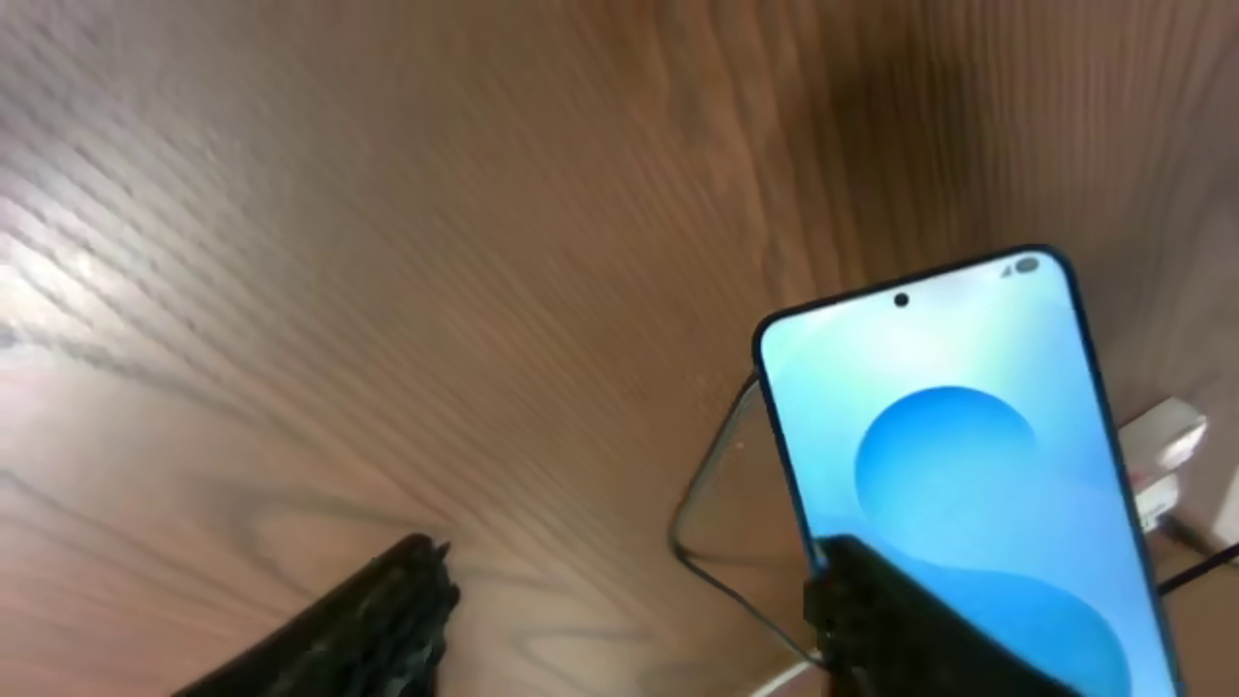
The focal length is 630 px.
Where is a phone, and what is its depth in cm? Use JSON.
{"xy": [932, 378], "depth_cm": 14.7}
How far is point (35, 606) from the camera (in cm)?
23.8
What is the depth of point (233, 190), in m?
0.17
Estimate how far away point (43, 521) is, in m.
0.22
